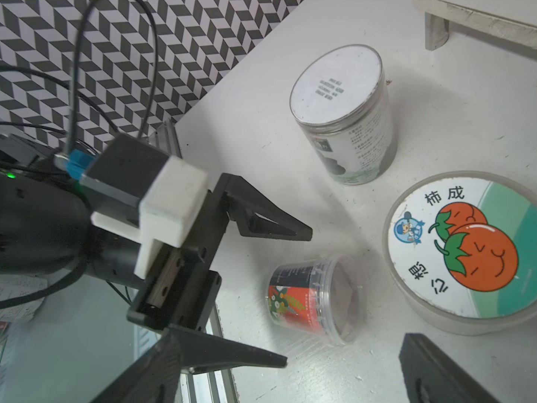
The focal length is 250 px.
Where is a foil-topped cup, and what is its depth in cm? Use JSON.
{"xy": [308, 301], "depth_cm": 19.6}
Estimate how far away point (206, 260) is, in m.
0.183
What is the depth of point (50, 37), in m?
0.424
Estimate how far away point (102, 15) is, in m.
0.431
